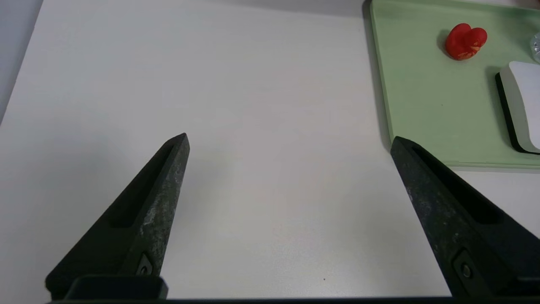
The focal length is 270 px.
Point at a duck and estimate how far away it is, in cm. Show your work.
Position in the image: (465, 40)
Opposite edges: (451, 30), (477, 51)
Size in pixels = √((477 - 451)² + (51 - 30)²) = 33 px
Physical size ≈ 4.7 cm
Distance from the camera = focal length × physical size / size in pixels = 270 × 4.7 / 33 = 38.5 cm
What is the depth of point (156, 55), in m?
0.33
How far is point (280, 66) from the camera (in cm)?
34.4
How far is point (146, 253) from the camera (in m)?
0.08
